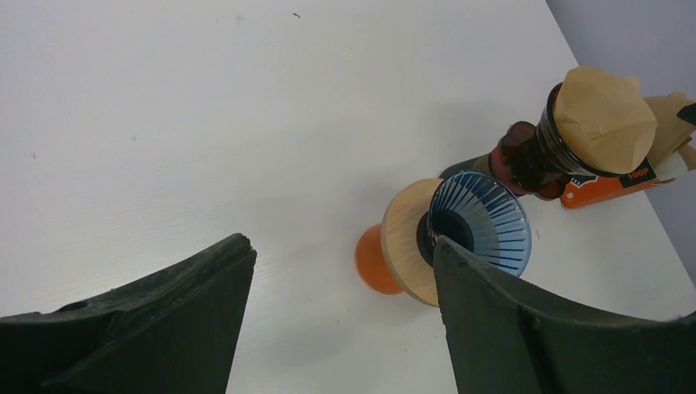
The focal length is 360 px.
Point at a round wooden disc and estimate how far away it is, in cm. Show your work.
Pixel: (412, 271)
Edge pixels: (409, 294), (412, 184)
Span in pixels = √((412 - 409)² + (294 - 184)²) = 110 px
Physical span ≈ 9.8 cm
Depth = focal length · physical span / span in pixels = 360 · 9.8 / 110 = 32.1 cm
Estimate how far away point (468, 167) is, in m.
0.468
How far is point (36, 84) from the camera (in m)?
0.383
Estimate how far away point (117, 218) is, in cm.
37.0
